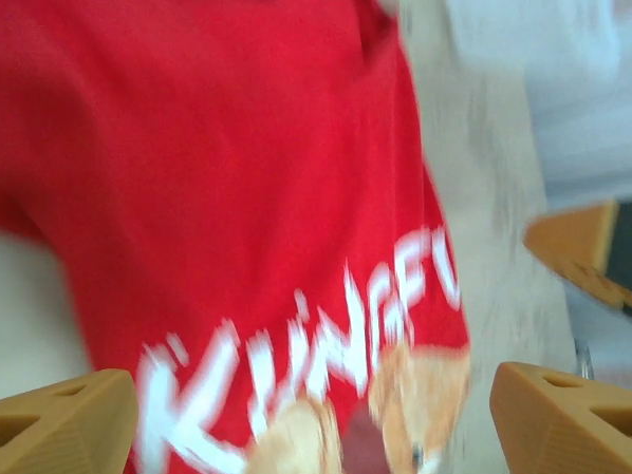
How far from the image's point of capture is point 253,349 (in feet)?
0.535

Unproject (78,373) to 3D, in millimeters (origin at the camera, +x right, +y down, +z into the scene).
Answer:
(-82, 47, 139)

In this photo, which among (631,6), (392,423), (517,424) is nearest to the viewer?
(517,424)

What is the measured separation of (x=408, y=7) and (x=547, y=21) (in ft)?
0.365

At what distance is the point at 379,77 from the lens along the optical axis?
9.18 inches

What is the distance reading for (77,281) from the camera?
4.99 inches

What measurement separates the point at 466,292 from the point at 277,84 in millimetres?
260

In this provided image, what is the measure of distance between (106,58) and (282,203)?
0.086 m

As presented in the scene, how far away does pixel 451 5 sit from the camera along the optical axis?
39.5cm

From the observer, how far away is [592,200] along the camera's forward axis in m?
0.607

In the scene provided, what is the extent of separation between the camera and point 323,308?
0.188 metres

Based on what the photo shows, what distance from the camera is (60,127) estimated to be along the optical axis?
0.124m

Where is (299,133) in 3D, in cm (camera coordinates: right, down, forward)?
(-0.8, -4.8, 19.2)

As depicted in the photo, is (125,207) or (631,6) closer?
(125,207)

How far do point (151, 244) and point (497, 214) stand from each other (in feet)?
1.270

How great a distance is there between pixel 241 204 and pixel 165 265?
4.1cm

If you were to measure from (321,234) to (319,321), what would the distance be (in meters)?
0.039

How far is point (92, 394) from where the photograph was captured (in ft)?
0.254

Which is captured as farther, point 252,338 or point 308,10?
point 308,10

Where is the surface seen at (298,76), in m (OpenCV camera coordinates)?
(-0.008, -0.077, 0.197)

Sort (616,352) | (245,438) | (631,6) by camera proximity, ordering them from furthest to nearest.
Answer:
(616,352)
(631,6)
(245,438)

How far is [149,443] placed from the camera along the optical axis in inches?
5.28

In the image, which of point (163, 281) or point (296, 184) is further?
point (296, 184)
